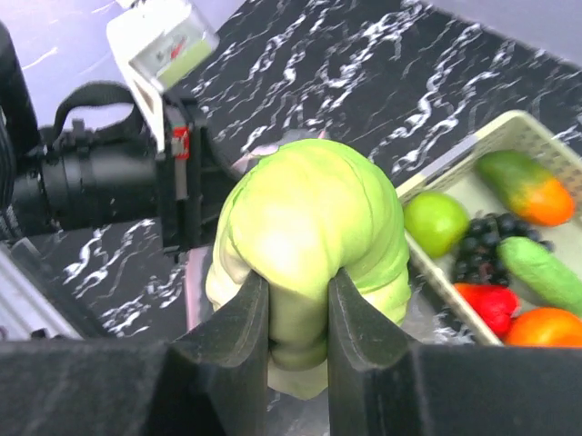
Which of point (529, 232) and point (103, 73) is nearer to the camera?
point (529, 232)

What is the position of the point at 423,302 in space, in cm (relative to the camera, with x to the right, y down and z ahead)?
(3.9, 2.5, 11.5)

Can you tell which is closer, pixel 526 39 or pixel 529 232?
pixel 529 232

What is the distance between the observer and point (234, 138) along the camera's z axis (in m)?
0.618

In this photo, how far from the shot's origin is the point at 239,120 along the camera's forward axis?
2.063 feet

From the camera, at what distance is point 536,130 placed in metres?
0.446

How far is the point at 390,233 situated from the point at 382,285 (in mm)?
21

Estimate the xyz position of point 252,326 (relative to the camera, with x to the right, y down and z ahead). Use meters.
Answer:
(-0.009, 0.024, 0.089)

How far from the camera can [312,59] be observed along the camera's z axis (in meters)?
0.644

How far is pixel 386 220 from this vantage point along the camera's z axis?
139mm

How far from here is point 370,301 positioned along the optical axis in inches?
5.79

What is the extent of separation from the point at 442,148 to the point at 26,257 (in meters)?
0.644

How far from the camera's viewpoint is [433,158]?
54.2cm

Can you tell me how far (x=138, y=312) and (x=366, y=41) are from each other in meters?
0.643

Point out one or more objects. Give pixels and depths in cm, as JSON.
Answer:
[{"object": "pale green cabbage", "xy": [311, 218], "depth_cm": 12.6}, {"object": "basket", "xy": [475, 150], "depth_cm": 47.2}]

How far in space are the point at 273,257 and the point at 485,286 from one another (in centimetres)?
38.6

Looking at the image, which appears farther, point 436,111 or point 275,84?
point 275,84

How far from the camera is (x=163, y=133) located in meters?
0.215
